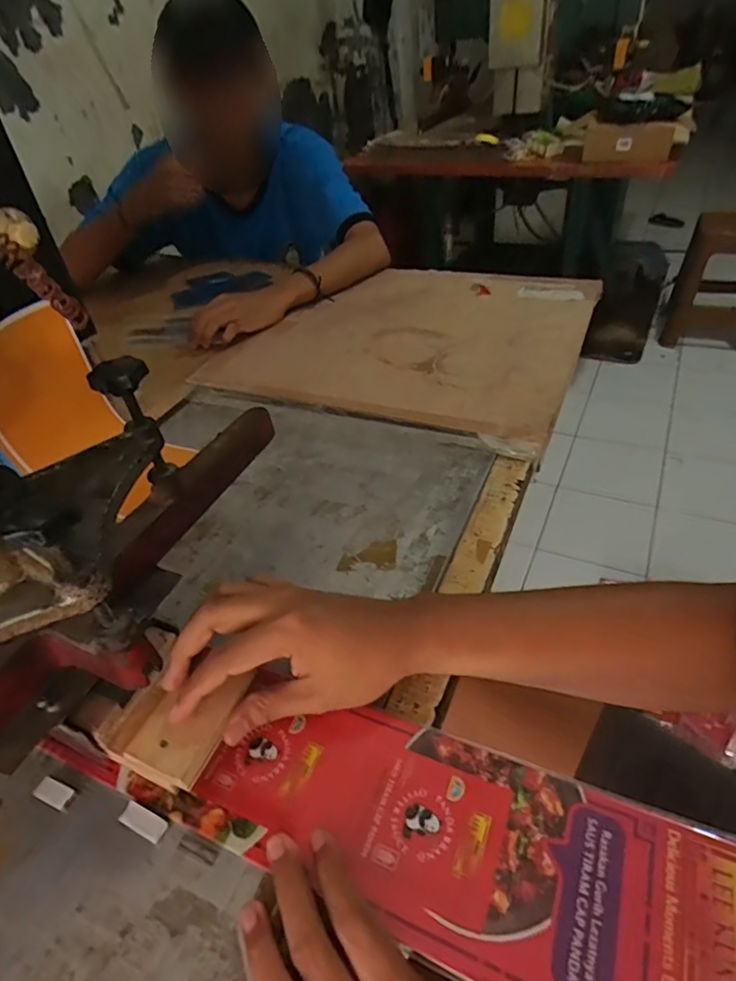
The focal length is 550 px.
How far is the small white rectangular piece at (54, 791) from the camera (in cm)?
34.3
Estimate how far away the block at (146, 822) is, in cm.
32.8
